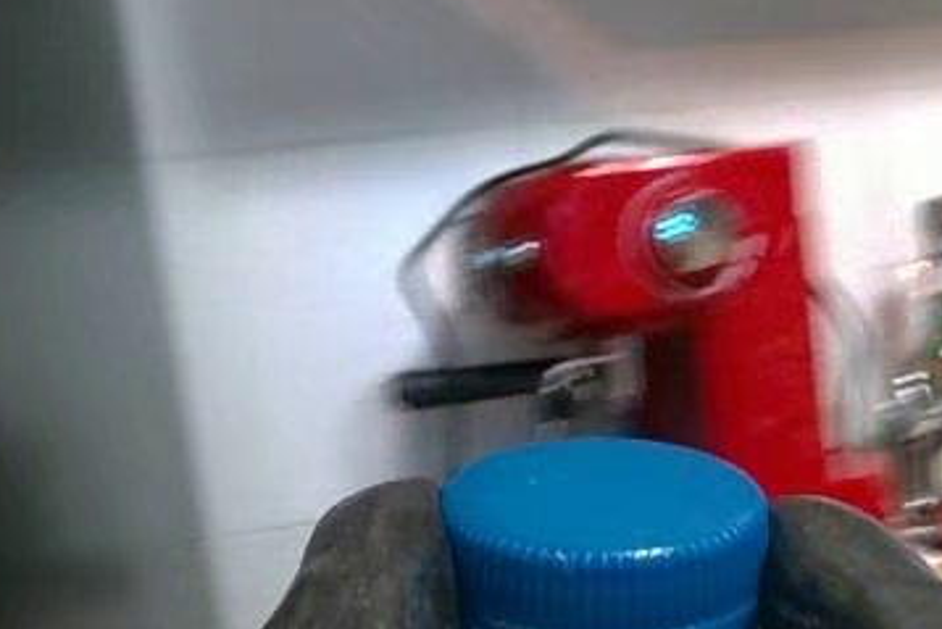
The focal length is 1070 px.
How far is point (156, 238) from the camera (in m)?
0.797
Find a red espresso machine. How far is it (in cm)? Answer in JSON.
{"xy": [667, 246], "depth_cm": 61.3}
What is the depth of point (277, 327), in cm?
81.5
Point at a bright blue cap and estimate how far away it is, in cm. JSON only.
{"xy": [606, 553], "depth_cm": 8.2}
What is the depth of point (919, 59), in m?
0.873
